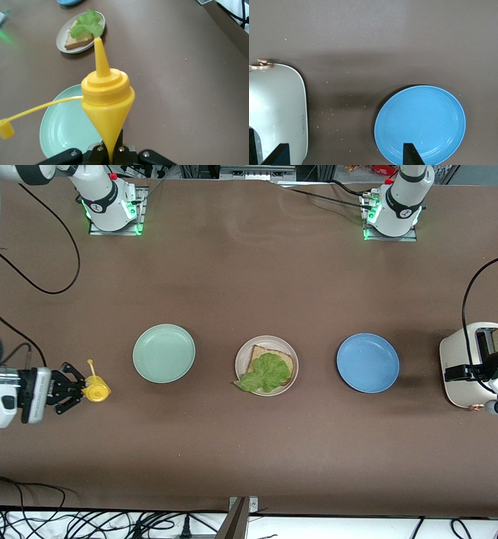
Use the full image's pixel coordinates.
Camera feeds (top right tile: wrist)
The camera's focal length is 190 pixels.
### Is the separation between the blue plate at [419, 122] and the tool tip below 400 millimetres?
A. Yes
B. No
A

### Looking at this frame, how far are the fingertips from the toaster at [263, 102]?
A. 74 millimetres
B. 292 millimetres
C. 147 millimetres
C

